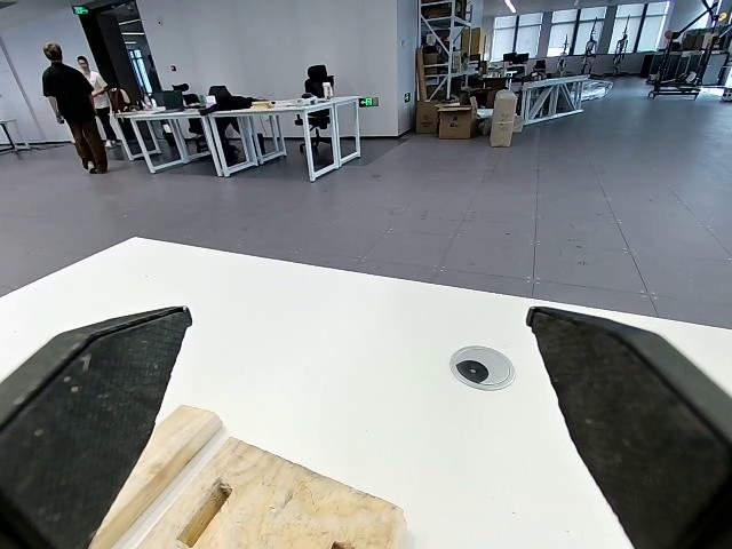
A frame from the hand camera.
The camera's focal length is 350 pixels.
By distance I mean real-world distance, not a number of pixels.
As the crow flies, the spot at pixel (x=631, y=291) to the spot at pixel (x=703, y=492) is 195.4 centimeters.
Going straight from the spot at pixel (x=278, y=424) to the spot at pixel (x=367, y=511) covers 11.5 centimeters.
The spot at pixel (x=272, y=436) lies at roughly 28.9 centimeters from the camera.
